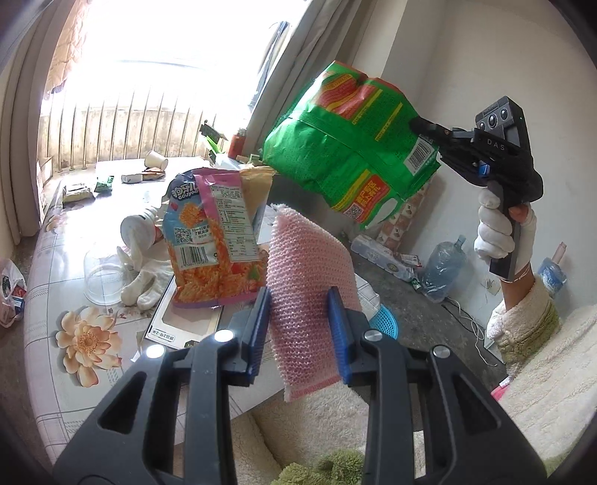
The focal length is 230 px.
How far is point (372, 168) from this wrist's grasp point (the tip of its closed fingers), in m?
0.147

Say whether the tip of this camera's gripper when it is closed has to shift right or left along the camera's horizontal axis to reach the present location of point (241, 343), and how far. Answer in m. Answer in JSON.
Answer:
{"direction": "left", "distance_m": 0.022}

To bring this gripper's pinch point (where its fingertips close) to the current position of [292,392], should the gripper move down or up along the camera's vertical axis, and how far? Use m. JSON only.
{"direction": "down", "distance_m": 0.045}

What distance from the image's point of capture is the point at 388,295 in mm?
1308

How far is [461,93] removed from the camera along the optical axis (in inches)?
47.78

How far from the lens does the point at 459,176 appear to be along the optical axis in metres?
1.390

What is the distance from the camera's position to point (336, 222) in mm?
1731

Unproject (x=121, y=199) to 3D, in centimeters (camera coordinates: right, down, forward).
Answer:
(-43.2, -9.2, 42.5)

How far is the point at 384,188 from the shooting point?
0.710 ft

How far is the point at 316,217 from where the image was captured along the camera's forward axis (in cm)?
166.9

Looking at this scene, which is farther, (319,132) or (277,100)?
(277,100)

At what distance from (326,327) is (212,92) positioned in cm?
241.5

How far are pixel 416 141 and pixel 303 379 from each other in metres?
0.234

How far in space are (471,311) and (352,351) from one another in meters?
1.915

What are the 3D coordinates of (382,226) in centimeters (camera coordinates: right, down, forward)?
(65.4, -9.0, 175.0)

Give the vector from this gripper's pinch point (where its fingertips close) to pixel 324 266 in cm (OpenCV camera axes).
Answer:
(1.4, -1.8, 0.2)

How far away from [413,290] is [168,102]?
2607 mm

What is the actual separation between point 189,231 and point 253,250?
3.66 inches

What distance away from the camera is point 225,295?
275 mm

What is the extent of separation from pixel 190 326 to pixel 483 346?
69.64 inches

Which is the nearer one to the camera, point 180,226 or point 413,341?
point 180,226

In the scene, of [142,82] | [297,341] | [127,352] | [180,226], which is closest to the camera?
[297,341]

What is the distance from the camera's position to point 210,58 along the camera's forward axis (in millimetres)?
1567

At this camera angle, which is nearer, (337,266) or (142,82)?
(337,266)

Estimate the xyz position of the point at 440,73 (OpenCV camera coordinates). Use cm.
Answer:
(118.0, -138.8, 128.3)

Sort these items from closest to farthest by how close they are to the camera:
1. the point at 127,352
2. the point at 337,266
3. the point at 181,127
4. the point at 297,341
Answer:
the point at 297,341 → the point at 337,266 → the point at 127,352 → the point at 181,127

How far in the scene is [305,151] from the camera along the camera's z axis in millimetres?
217
